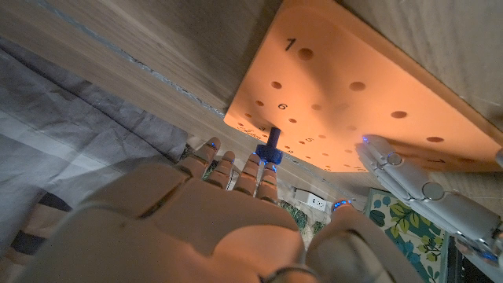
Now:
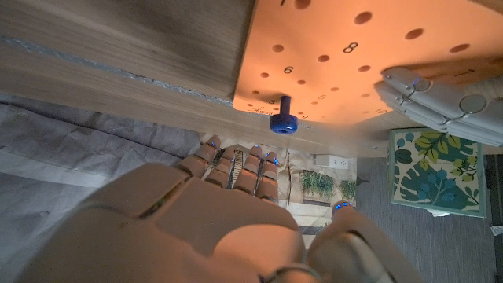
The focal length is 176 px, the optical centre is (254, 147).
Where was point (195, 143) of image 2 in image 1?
[180, 142]
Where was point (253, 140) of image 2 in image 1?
[240, 156]
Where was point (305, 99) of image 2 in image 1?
[293, 136]
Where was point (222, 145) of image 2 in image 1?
hidden
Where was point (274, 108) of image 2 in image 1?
[263, 134]
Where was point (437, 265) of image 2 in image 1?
out of view
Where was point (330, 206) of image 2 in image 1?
hidden
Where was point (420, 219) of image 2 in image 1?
hidden
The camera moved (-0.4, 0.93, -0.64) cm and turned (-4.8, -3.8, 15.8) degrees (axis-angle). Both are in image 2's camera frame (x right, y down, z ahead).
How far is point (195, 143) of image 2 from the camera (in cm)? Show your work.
Match in image 1: (180, 142)
Lens distortion: small
Corrected for the turn = (180, 142) rotated by (4.8, 3.8, -15.8) degrees = (193, 146)
Shift in y = 146 - 143 = 3 px, too small to triangulate
Depth by eye ≈ 51.0 cm
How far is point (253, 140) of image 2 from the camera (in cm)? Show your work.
Match in image 1: (240, 156)
Lens distortion: small
Corrected for the turn = (240, 156) rotated by (4.8, 3.8, -15.8) degrees = (253, 143)
Shift in y = 143 - 140 = 3 px, too small to triangulate
Depth by eye ≈ 55.9 cm
